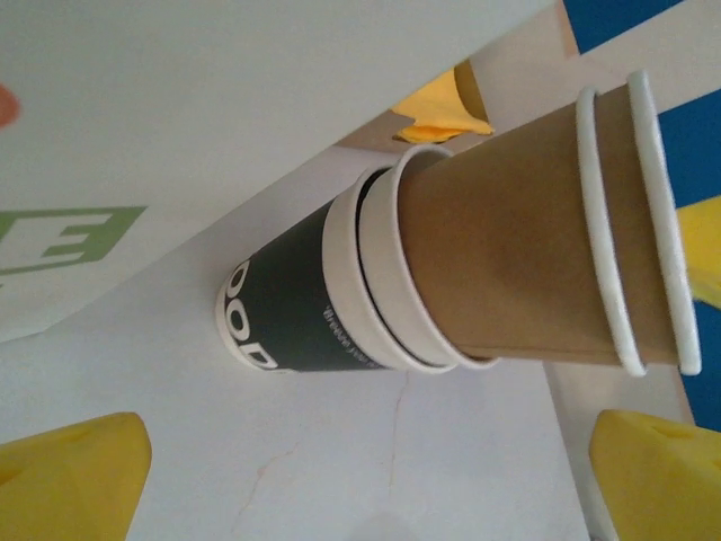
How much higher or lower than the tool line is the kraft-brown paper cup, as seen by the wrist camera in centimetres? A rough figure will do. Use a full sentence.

The gripper's vertical error to the kraft-brown paper cup, expressed in its own frame, is 3 centimetres up.

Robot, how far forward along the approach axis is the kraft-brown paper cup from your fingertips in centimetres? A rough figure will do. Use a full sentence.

The axial distance from the jaws to the kraft-brown paper cup is 5 centimetres.

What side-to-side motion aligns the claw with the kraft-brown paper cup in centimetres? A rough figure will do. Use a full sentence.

The lateral offset of the kraft-brown paper cup from the gripper fingertips is 3 centimetres right.

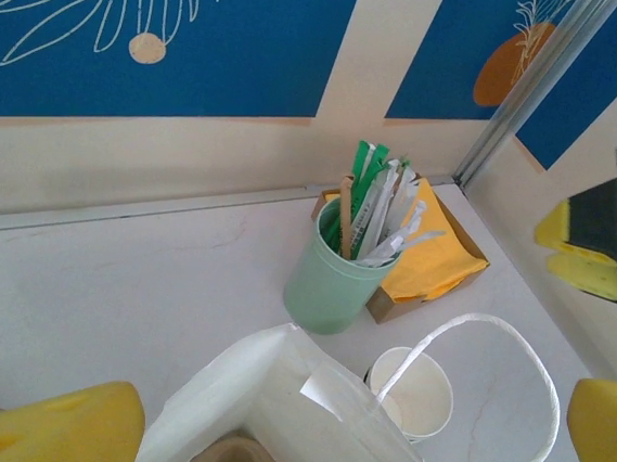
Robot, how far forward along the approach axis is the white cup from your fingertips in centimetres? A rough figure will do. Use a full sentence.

The axial distance from the jaws to the white cup is 27 centimetres.

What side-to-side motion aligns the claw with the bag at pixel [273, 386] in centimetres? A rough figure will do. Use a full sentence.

The lateral offset of the bag from the gripper fingertips is 6 centimetres left.

